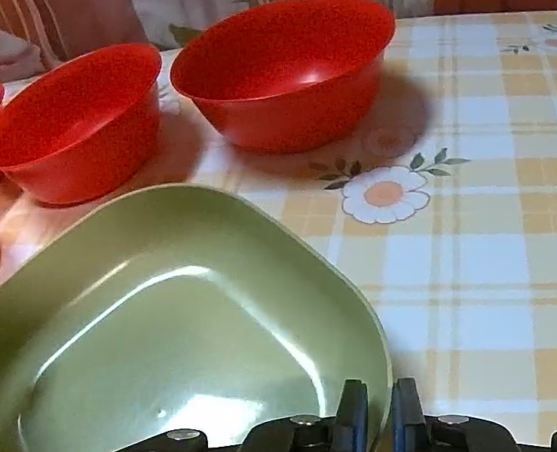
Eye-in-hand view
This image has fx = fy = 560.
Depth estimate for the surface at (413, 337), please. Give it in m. 0.194 meters
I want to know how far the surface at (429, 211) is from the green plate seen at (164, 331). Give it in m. 0.120 meters
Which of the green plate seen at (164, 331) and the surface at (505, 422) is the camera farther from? the green plate seen at (164, 331)
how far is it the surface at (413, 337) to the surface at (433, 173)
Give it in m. 0.090 meters
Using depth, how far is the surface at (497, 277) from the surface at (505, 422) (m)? 0.061 meters
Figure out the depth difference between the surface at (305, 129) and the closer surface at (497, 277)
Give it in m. 0.062 meters
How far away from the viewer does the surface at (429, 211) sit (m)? 0.235 meters
